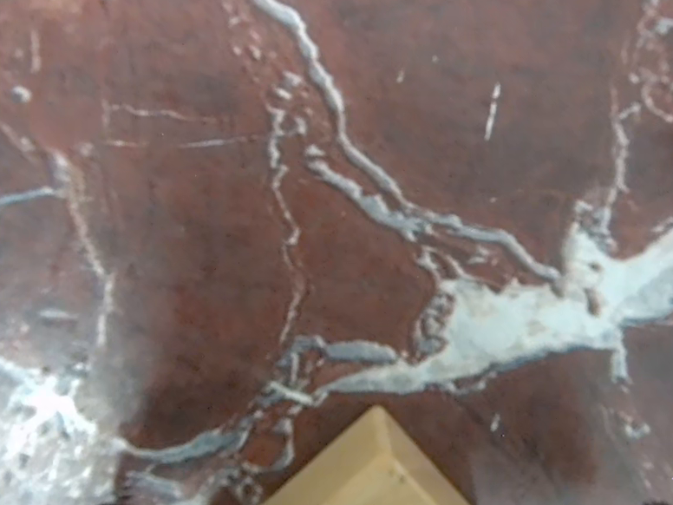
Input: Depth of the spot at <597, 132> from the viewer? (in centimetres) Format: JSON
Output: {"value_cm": 9.1}
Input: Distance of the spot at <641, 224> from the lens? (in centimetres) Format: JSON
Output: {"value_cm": 9.5}
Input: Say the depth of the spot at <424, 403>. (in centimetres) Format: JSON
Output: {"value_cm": 10.1}
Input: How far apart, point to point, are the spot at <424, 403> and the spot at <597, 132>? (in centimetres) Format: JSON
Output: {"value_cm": 5.1}
